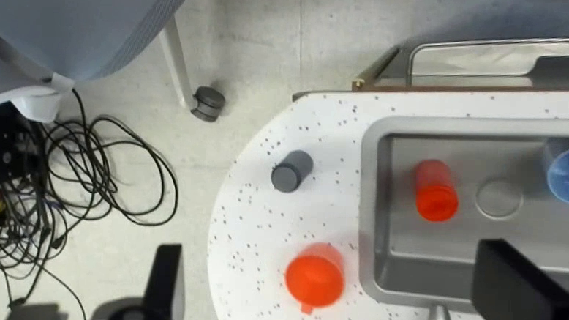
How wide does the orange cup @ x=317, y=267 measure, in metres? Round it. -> 0.06 metres
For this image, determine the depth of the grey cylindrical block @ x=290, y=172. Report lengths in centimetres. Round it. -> Around 47 centimetres.
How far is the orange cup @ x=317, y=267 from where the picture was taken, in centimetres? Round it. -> It's roughly 49 centimetres from the lens.
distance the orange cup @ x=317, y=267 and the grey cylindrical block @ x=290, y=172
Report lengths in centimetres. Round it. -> roughly 9 centimetres
